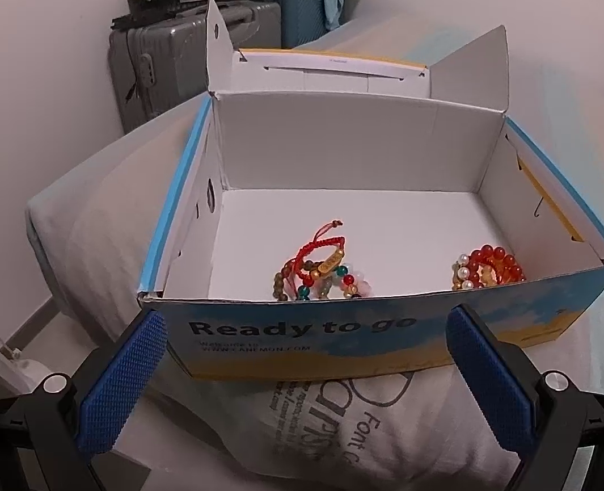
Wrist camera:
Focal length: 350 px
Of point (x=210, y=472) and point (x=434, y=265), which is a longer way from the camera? point (x=210, y=472)
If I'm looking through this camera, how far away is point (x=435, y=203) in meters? 0.396 meters
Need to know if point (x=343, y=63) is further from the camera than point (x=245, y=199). yes
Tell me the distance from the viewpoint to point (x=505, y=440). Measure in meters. 0.066 meters
